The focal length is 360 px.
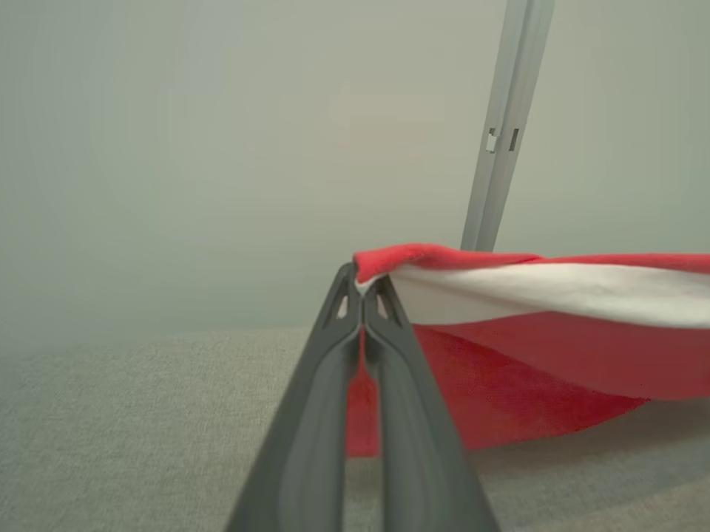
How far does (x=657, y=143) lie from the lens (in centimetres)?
55.5

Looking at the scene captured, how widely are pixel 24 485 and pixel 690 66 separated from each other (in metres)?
0.816

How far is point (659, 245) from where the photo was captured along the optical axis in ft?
2.240

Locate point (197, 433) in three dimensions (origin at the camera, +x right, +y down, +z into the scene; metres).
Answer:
(-0.085, 0.092, 0.197)

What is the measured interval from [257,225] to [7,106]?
0.313 m

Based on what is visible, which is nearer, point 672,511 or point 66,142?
point 672,511

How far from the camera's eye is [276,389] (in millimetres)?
228

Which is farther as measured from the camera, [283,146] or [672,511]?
[283,146]

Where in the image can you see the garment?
(543, 326)

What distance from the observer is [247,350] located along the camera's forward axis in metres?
0.259

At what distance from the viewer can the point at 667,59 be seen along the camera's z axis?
1.566ft

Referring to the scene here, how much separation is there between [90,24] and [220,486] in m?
0.459

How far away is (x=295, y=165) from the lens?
487 mm

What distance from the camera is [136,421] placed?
0.656 feet

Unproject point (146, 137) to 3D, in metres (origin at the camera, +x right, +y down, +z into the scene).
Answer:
(-0.255, -0.158, 0.430)

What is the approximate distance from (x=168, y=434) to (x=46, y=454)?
0.198 ft

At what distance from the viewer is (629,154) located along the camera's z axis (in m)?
0.557

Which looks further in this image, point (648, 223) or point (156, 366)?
point (648, 223)
